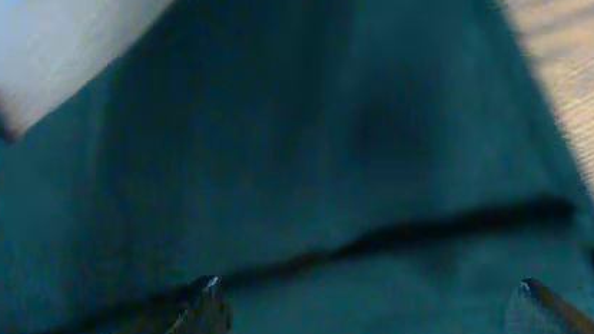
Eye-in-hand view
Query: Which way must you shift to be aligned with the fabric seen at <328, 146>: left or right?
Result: left
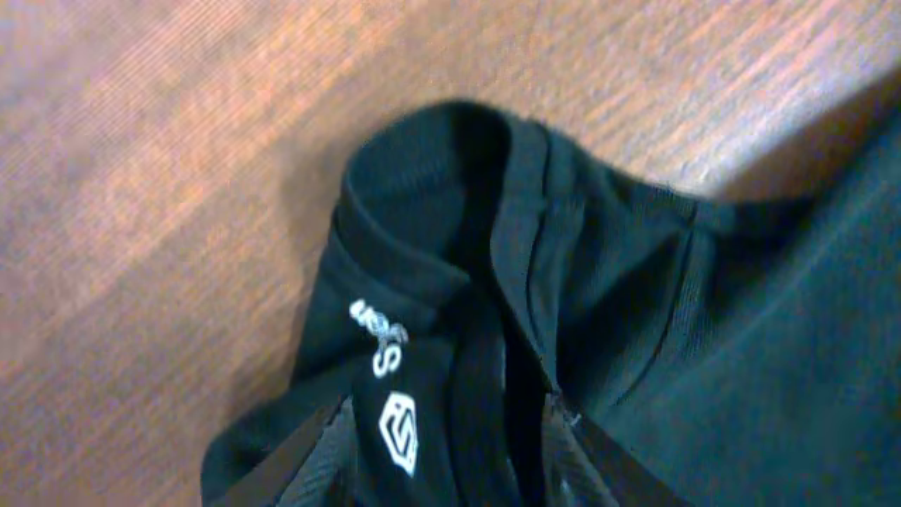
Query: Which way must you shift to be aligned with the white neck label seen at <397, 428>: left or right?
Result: left
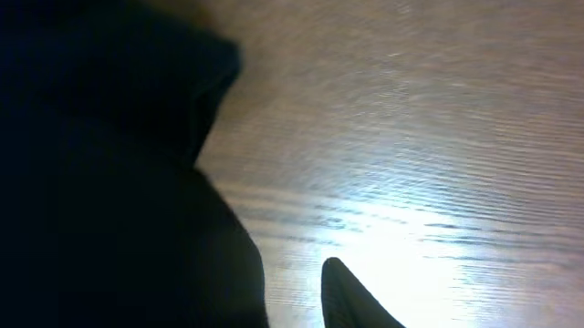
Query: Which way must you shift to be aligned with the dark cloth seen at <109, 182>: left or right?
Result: left
